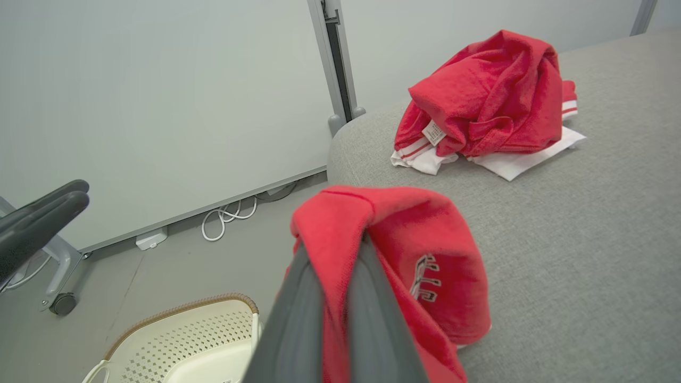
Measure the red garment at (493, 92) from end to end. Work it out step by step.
Real span ≈ 13.1 cm
Endpoints: (410, 95), (561, 91)
Span in the image = √((561 − 410)² + (95 − 91)²) = 151 px
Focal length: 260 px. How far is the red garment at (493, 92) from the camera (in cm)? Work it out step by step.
Distance = focal length × real span ÷ span in the image = 260 × 13.1 ÷ 151 = 22.6 cm
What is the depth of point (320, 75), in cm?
70.2
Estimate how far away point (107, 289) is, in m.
0.76
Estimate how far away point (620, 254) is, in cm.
18.4
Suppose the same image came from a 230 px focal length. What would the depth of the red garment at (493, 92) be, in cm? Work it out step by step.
Distance = focal length × real span ÷ span in the image = 230 × 13.1 ÷ 151 = 20.0 cm
